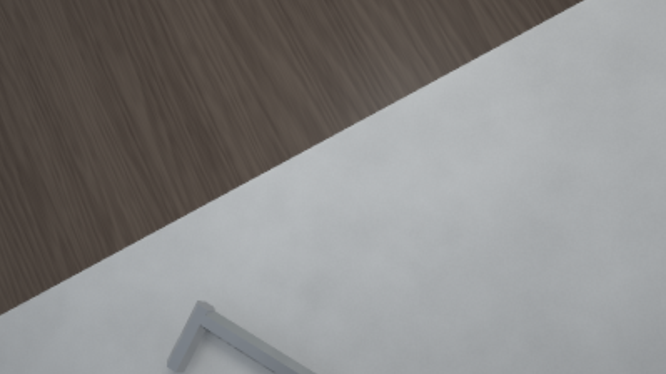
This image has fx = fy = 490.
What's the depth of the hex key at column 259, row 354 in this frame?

20.8cm

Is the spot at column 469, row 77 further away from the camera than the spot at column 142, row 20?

no

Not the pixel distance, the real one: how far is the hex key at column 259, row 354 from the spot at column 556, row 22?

18.5cm

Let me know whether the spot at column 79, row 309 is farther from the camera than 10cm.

yes

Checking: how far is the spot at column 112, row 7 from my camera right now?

96.4cm

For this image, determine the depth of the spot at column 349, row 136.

21.9cm

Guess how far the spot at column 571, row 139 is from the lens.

20.8cm

